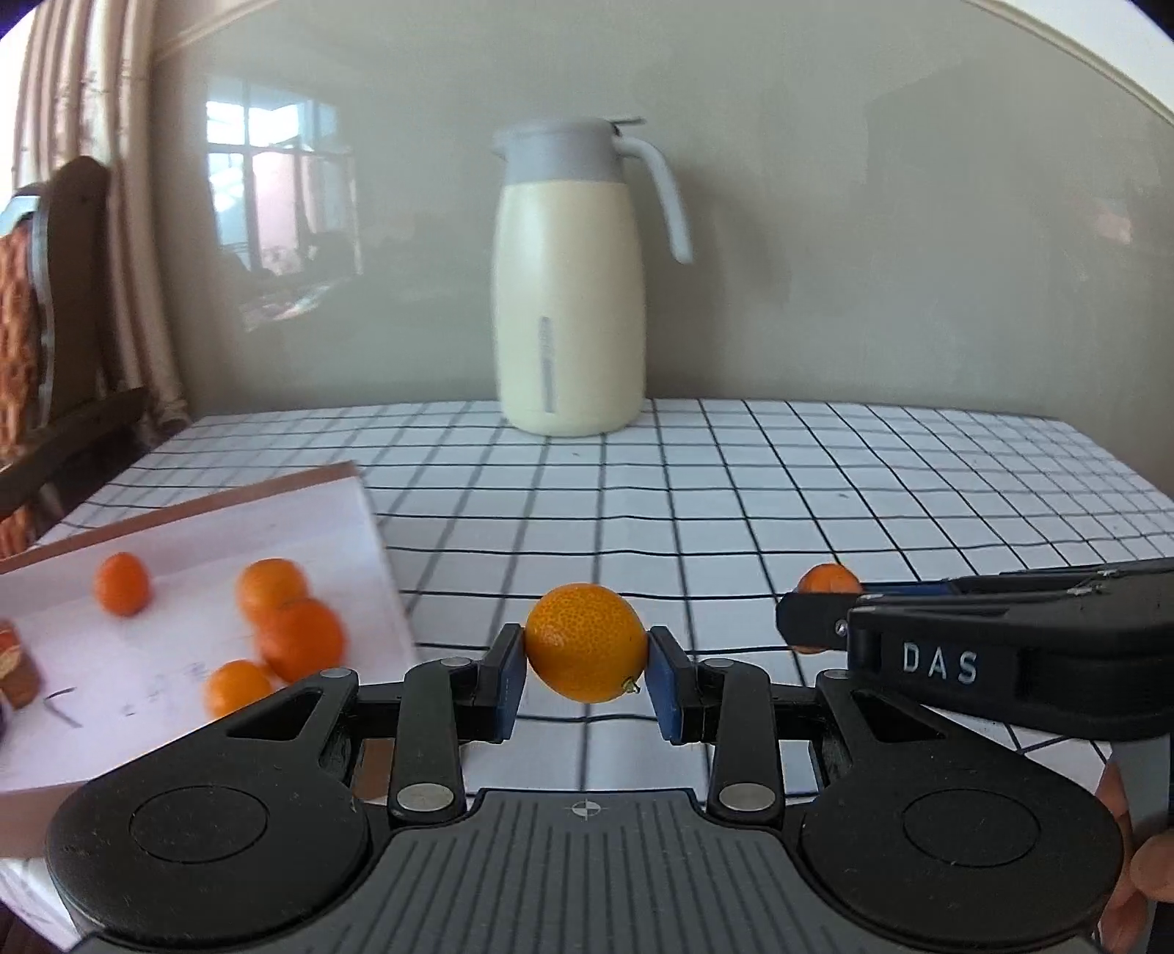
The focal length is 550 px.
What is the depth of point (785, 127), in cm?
43.8
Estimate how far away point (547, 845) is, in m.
0.053
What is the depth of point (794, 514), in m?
0.347
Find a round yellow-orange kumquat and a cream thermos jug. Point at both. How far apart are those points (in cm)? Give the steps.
Round yellow-orange kumquat: pixel (588, 643), depth ≈ 13.6 cm
Cream thermos jug: pixel (568, 293), depth ≈ 40.7 cm
Difference across the image ≈ 20.2 cm
Depth difference = 40.7 − 13.6 = 27.1 cm
Total distance = √(difference across the image² + depth difference²) = √(20.2² + 27.1²) = 33.8 cm
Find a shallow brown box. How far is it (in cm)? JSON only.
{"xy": [221, 506], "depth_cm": 28.9}
